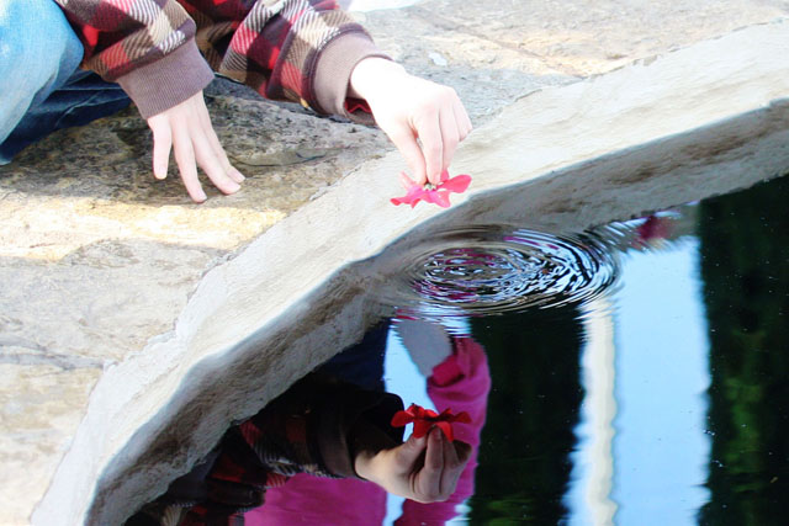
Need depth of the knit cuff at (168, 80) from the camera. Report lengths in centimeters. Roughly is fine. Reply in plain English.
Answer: The z-distance from the camera to the knit cuff at (168, 80) is 130 centimeters.
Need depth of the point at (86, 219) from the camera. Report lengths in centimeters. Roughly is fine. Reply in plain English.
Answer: The z-distance from the camera to the point at (86, 219) is 128 centimeters.
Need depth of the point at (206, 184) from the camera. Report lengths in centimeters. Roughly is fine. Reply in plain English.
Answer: The z-distance from the camera to the point at (206, 184) is 135 centimeters.
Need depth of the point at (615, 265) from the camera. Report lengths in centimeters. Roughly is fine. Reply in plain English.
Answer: The z-distance from the camera to the point at (615, 265) is 131 centimeters.
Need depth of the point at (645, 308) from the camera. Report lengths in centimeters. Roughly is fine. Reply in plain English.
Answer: The z-distance from the camera to the point at (645, 308) is 125 centimeters.
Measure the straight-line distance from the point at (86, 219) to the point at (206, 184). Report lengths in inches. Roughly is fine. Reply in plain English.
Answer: A straight line from the point at (86, 219) to the point at (206, 184) would be 5 inches long.
